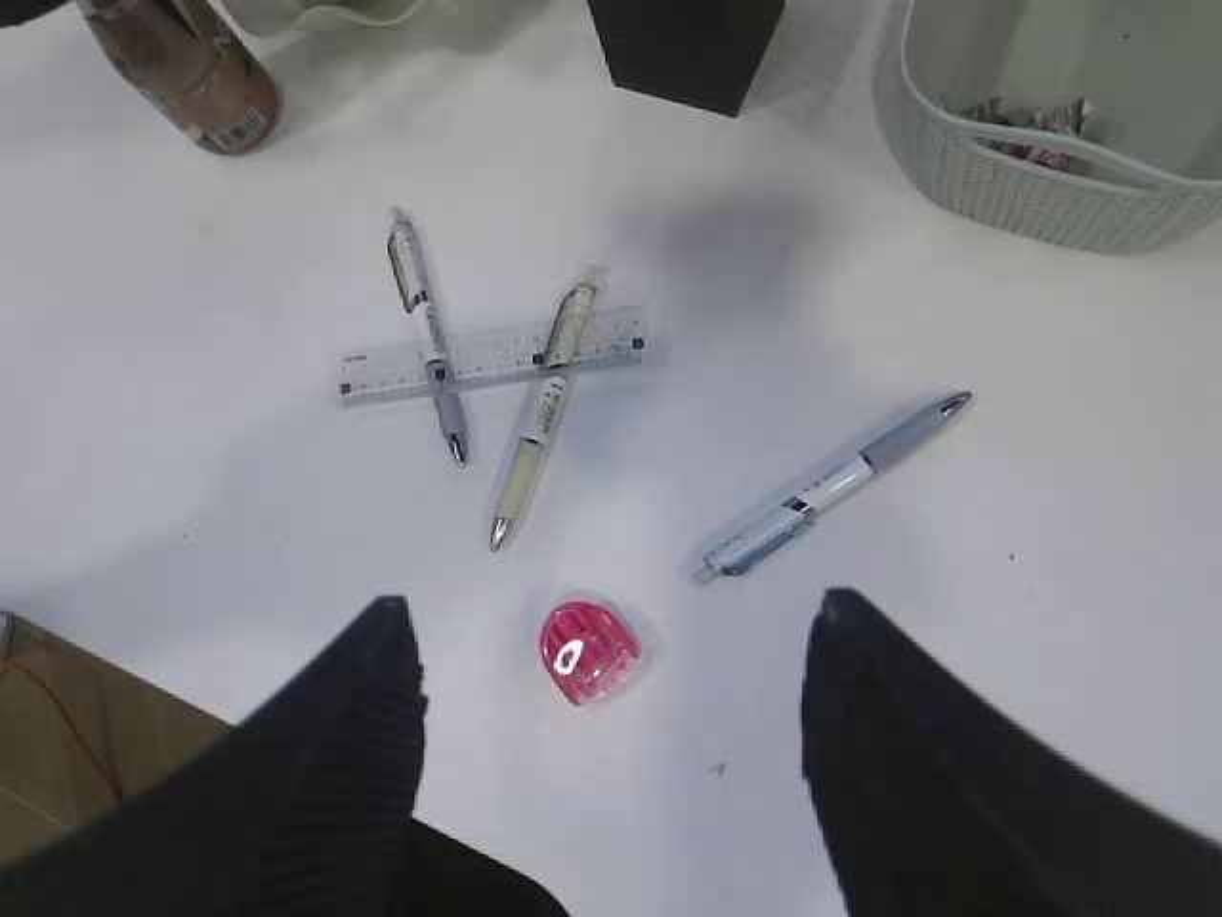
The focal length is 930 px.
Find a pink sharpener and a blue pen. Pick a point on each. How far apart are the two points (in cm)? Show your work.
Pink sharpener: pixel (589, 656), depth: about 40.4 cm
Blue pen: pixel (831, 488), depth: about 41.1 cm
Gap across the image: about 12.8 cm
Depth gap = 41.1 - 40.4 = 0.7 cm
Total distance = sqrt(gap across the image^2 + depth gap^2) = sqrt(12.8^2 + 0.7^2) = 12.8 cm
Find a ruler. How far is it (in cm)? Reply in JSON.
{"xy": [493, 356], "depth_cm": 46.6}
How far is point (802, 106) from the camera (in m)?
0.479
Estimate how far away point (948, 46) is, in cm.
44.9
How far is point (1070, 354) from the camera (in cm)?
41.7
